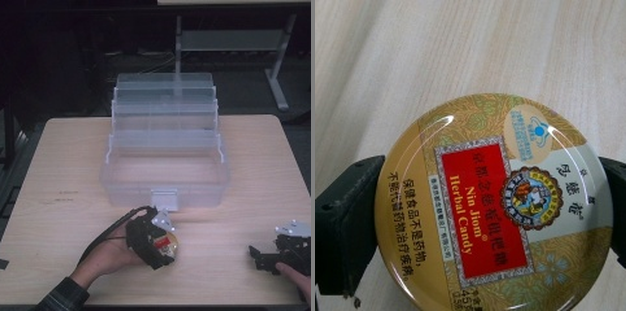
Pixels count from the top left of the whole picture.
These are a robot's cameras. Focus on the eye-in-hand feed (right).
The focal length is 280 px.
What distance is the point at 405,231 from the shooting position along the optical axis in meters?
0.08

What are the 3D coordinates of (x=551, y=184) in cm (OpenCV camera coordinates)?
(2.2, 0.8, 7.9)

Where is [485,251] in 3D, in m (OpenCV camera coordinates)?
(0.004, 0.026, 0.076)

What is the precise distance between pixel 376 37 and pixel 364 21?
0.035ft

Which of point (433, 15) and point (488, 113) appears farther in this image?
point (433, 15)

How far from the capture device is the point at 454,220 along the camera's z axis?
0.251ft

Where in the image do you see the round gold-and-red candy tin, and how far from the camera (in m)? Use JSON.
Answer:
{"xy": [493, 207], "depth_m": 0.077}

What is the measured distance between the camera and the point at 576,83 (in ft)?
0.45

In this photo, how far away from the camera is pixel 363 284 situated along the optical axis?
0.344ft

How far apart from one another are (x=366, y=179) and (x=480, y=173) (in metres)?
0.03

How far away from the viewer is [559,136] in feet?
0.27

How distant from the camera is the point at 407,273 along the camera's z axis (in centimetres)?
7.5

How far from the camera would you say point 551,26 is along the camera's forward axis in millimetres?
144

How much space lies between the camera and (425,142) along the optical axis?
0.08 m

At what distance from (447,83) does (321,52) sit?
0.204 ft

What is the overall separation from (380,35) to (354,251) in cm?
10.7

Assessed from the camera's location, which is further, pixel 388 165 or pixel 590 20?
pixel 590 20

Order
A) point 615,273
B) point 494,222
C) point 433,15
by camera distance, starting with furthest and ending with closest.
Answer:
point 433,15, point 615,273, point 494,222
